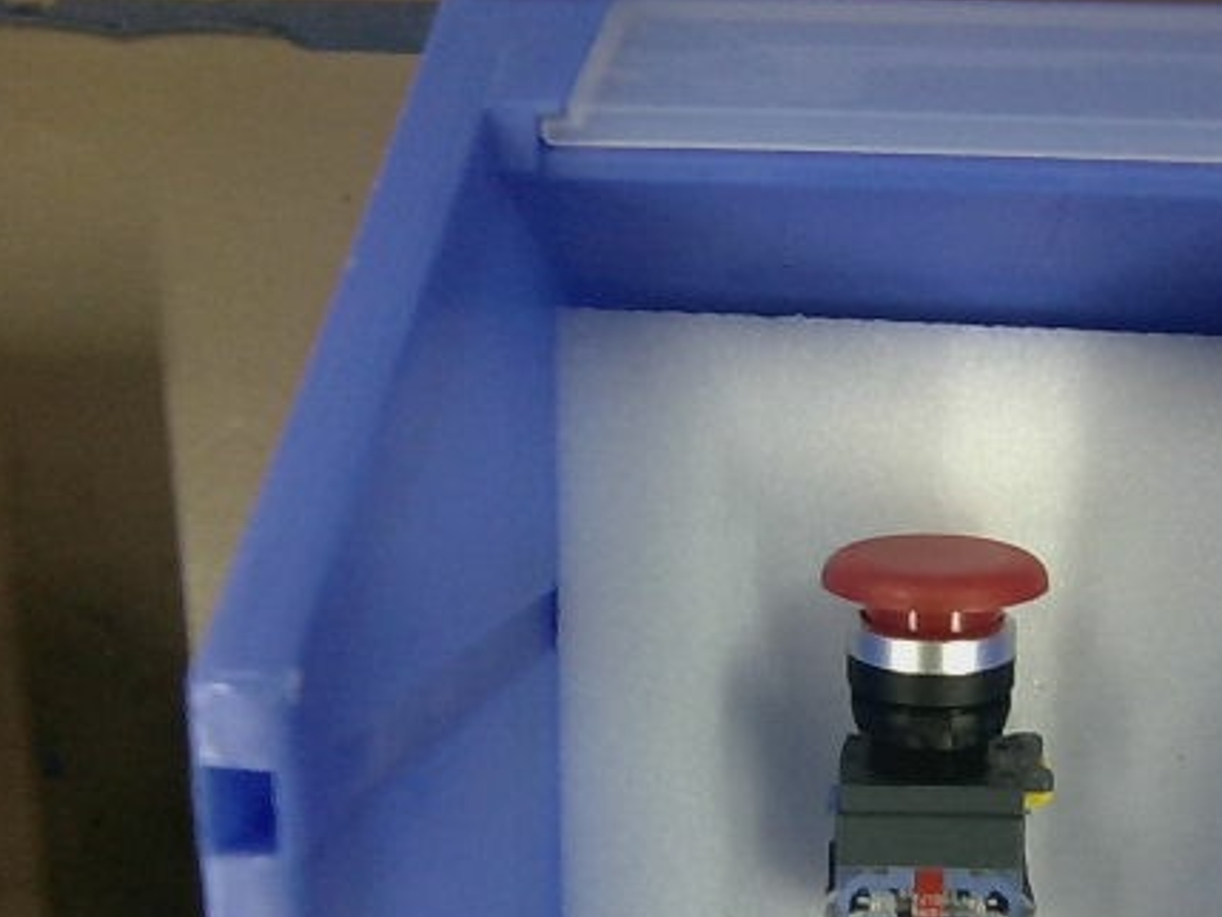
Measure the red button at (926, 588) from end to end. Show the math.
Physical span ≈ 3.8 cm
Edges: (827, 588), (1046, 588)
Span in the image = 1046 - 827 = 219 px
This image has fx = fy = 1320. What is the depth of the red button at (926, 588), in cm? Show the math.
Depth = focal length · physical span / span in the image = 1320 · 3.8 / 219 = 22.9 cm
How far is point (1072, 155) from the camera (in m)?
0.196
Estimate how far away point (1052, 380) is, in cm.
24.1
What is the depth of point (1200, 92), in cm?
20.0
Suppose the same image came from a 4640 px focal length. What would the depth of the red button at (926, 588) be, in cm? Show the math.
Depth = focal length · physical span / span in the image = 4640 · 3.8 / 219 = 80.5 cm
